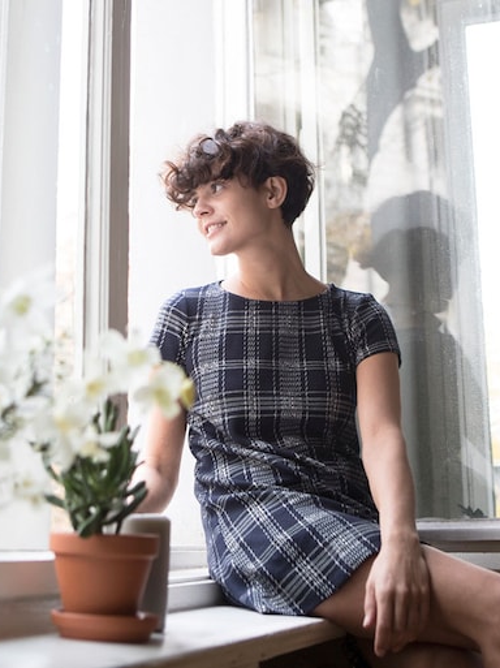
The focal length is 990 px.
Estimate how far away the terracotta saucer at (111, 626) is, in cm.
114.4
